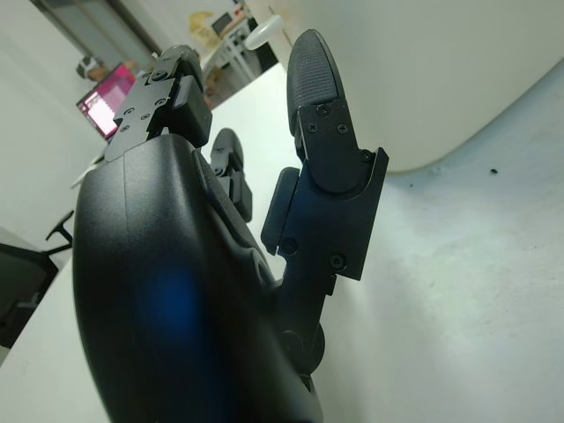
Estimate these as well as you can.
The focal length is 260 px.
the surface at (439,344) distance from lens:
0.111 metres.
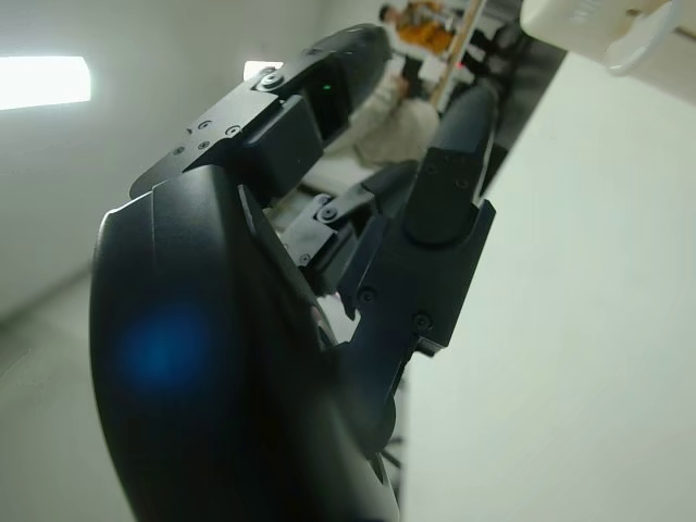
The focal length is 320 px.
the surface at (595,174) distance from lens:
0.332 metres.
